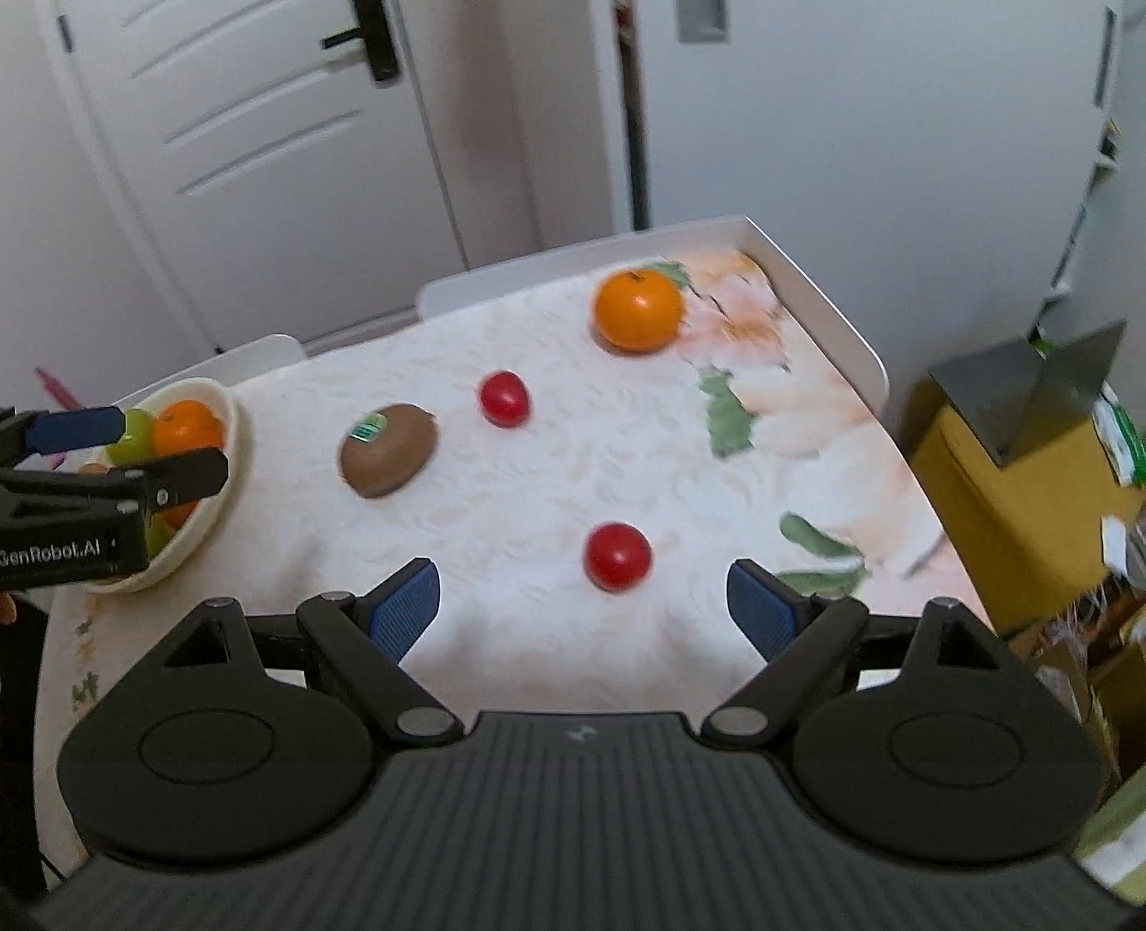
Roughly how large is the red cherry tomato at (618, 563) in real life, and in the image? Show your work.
True size: about 3.2 cm
Edge pixels: (618, 523), (618, 591)
Apparent size = 591 - 523 = 68 px
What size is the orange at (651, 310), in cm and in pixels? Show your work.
True size: about 5.8 cm
Edge pixels: (594, 310), (683, 310)
Apparent size = 683 - 594 = 89 px
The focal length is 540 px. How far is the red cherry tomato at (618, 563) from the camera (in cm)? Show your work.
Depth = focal length * true size / apparent size = 540 * 3.2 / 68 = 25.4 cm
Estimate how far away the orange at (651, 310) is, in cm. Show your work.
Depth = focal length * true size / apparent size = 540 * 5.8 / 89 = 35.2 cm
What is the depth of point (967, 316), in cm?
71.2
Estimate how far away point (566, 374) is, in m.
0.351
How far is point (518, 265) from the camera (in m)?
0.385
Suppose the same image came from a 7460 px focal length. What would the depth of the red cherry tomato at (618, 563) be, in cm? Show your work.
Depth = focal length * true size / apparent size = 7460 * 3.2 / 68 = 351.1 cm
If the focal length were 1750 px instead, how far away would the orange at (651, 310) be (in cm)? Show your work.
Depth = focal length * true size / apparent size = 1750 * 5.8 / 89 = 114.0 cm
